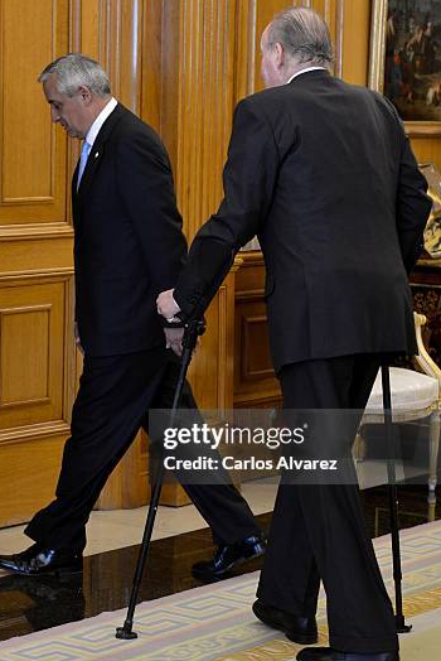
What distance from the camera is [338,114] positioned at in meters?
4.03

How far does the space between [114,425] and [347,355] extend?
122cm

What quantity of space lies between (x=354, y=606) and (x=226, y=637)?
0.55 metres

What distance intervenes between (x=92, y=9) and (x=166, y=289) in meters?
1.53

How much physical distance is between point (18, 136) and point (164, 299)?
5.34 feet

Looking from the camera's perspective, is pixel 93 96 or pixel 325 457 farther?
pixel 93 96

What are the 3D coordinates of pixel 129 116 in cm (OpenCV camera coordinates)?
(-30, -71, 490)

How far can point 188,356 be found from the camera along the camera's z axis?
14.3 ft

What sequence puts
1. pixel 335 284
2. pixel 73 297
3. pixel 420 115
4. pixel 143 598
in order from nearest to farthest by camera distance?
pixel 335 284, pixel 143 598, pixel 73 297, pixel 420 115

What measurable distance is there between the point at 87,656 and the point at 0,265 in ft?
6.14

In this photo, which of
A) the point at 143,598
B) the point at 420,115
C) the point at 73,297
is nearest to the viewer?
the point at 143,598

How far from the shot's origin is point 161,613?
182 inches

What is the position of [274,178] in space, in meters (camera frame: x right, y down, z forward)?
(0.14, -0.41, 3.97)

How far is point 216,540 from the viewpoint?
5092 millimetres

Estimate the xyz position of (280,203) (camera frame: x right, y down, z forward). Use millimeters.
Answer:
(163, -345, 4007)

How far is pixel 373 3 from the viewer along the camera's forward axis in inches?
279

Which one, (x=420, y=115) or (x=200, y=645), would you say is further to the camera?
(x=420, y=115)

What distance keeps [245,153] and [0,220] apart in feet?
6.03

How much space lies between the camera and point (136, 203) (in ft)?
15.7

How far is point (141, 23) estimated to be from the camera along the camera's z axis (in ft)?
19.3

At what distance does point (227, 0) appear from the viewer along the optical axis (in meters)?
6.09

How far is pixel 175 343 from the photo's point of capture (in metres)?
4.77

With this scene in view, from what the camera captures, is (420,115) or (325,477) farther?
(420,115)
